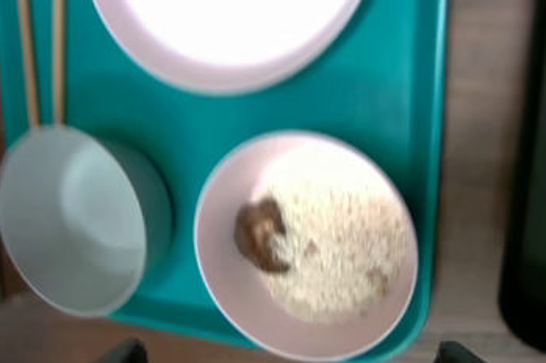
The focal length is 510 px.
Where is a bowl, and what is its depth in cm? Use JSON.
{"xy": [308, 341], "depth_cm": 27.9}
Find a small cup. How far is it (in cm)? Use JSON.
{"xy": [82, 191], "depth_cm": 36.0}
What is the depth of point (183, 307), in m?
0.350
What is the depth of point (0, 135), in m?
0.393
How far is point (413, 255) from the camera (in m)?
0.243
